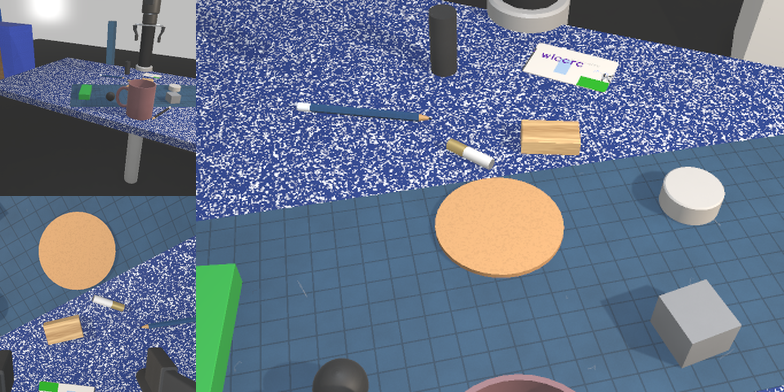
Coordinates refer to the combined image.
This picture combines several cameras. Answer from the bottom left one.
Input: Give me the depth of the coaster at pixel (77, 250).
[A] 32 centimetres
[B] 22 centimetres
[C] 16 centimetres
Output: A
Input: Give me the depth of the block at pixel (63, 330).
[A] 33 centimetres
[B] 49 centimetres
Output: A
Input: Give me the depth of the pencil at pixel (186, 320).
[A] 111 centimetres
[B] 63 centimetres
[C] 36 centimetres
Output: C
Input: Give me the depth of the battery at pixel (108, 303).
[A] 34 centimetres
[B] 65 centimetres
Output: A
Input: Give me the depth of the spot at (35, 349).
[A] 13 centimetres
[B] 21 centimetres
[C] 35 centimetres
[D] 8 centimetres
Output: C
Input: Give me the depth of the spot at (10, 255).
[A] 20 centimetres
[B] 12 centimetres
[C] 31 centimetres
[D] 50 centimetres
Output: C
